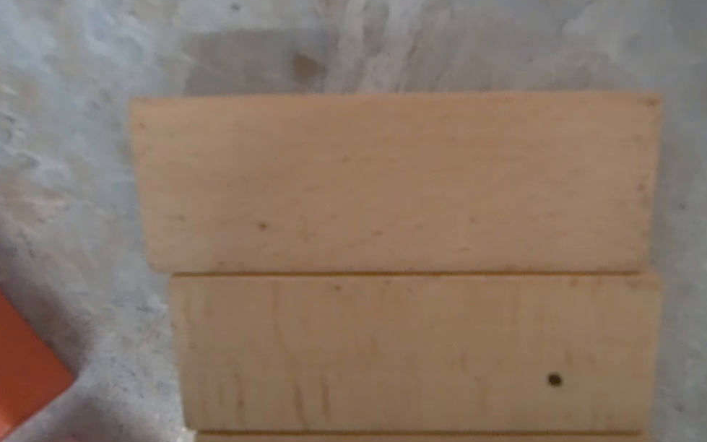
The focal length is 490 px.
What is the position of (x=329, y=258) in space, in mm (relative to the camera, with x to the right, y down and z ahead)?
(-3, 6, 74)

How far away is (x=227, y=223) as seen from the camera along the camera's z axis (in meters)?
0.08

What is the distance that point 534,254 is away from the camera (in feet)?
0.23

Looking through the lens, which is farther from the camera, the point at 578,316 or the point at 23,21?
the point at 23,21

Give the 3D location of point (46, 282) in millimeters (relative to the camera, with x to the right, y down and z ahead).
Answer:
(-55, 11, 98)

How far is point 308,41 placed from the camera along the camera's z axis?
8.3 cm

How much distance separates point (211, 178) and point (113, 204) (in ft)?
0.10

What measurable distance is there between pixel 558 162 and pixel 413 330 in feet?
0.10

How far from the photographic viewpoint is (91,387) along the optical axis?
101 millimetres

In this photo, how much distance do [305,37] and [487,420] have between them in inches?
2.58

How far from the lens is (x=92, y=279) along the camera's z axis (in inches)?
3.81

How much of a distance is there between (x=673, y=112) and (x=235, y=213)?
0.236 feet

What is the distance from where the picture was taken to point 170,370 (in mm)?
98

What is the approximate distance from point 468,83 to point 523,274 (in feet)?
0.10

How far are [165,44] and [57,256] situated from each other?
4.1cm

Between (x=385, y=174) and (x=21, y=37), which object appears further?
(x=21, y=37)

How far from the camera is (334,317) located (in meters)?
0.08

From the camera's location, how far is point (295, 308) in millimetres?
76

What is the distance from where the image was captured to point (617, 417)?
0.232 ft

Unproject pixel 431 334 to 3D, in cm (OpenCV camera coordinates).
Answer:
(1.2, 1.7, 7.4)
